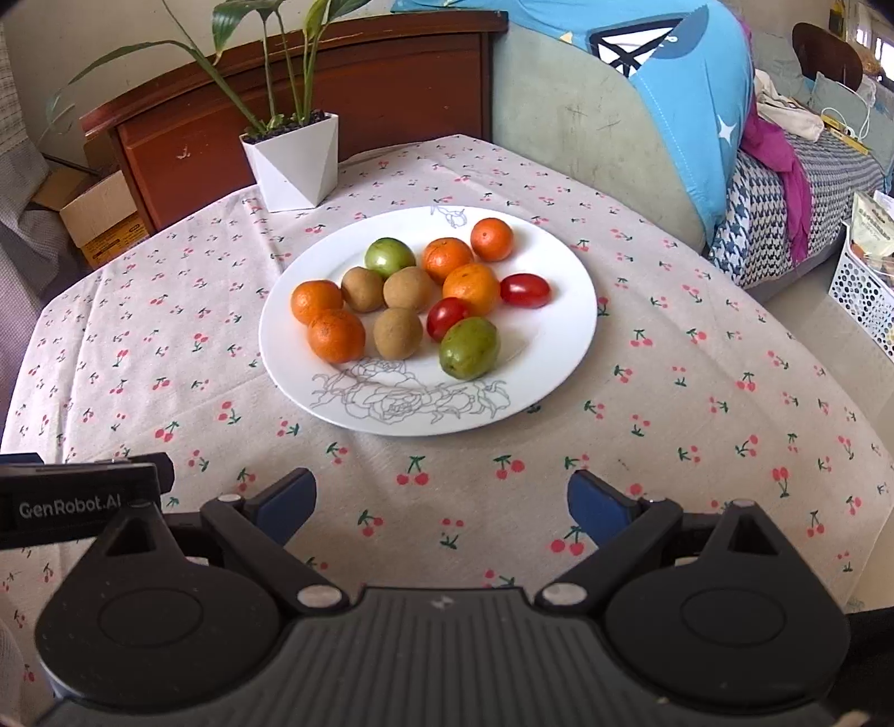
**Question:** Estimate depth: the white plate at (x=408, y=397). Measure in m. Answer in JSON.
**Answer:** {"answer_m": 0.201}

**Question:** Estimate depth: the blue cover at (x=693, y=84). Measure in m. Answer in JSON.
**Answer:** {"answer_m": 0.235}

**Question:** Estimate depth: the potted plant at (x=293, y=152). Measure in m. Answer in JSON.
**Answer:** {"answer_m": 0.323}

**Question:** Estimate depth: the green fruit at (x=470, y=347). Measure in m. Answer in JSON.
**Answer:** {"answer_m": 0.196}

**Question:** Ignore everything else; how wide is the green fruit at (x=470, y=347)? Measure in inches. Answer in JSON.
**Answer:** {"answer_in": 1.1}

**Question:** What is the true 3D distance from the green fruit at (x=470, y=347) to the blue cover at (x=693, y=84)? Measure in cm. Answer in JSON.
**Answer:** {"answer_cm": 30.5}

